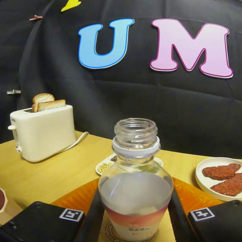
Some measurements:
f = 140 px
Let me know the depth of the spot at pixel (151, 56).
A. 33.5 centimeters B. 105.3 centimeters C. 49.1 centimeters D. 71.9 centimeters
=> C. 49.1 centimeters
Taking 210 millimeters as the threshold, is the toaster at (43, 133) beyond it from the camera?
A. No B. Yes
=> B. Yes
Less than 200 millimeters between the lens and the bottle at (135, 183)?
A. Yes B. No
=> A. Yes
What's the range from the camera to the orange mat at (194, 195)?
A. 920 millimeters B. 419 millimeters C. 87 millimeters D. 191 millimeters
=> C. 87 millimeters
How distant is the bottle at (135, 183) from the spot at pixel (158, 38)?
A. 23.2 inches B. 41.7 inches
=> A. 23.2 inches
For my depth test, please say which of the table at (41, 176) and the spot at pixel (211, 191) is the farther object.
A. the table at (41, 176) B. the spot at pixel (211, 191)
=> A. the table at (41, 176)
